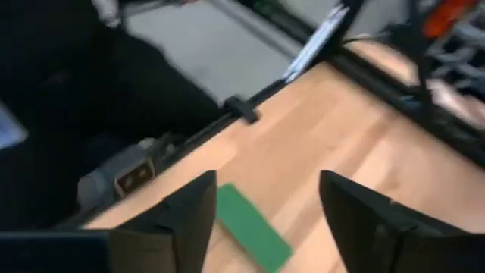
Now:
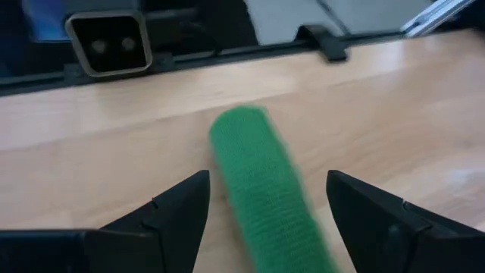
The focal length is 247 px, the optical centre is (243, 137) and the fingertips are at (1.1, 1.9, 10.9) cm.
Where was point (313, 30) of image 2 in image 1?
[229, 103]
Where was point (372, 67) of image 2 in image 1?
[275, 115]
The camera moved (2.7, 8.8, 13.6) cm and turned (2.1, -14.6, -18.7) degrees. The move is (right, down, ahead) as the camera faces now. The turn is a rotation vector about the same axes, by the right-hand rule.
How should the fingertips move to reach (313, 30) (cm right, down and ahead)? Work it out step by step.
Match in image 1: (229, 103)
Lens distortion: small
With the camera's turn undone = (229, 103) rotated by (-2.1, 14.6, 18.7) degrees = (302, 119)
Disparity in y = 119 - 30 = 89 px
Pixels from centre = 119 - 137 = -18 px
Depth = (focal length * move down - pixels from centre * move ahead) / disparity = (247 * 8.8 - (-18) * 13.6) / 89 = (2173.6 - (-244.8)) / 89 = 2418.4 / 89 = 27.2 cm
Right of the camera = (x - centre x) * depth / focal length = (313 - 243) * 27.2 / 247 = 7.7 cm
Down from the camera = (y - centre y) * depth / focal length = (30 - 137) * 27.2 / 247 = -11.8 cm
Offset = (right, down, depth) - fingertips = (7.7, -11.8, 27.2) - (1.1, 1.9, 10.9) = (6.6, -13.7, 16.3) cm
Is that point where the fingertips would close? no
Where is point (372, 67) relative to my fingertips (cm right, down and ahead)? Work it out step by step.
Match in image 1: (275, 115)
Lens distortion: small
With the camera's turn undone = (275, 115) rotated by (-2.1, 14.6, 18.7) degrees = (346, 146)
Disparity in y = 146 - 67 = 79 px
Pixels from centre = 146 - 137 = 9 px
Depth = (focal length * move down - pixels from centre * move ahead) / disparity = (247 * 8.8 - 9 * 13.6) / 79 = (2173.6 - 122.4) / 79 = 2051.2 / 79 = 26.0 cm
Right of the camera ≈ 13.8 cm
Down from the camera ≈ -7.5 cm
Offset = (right, down, depth) - fingertips = (13.8, -7.5, 26.0) - (1.1, 1.9, 10.9) = (12.7, -9.4, 15.1) cm
Is that point where the fingertips would close? no
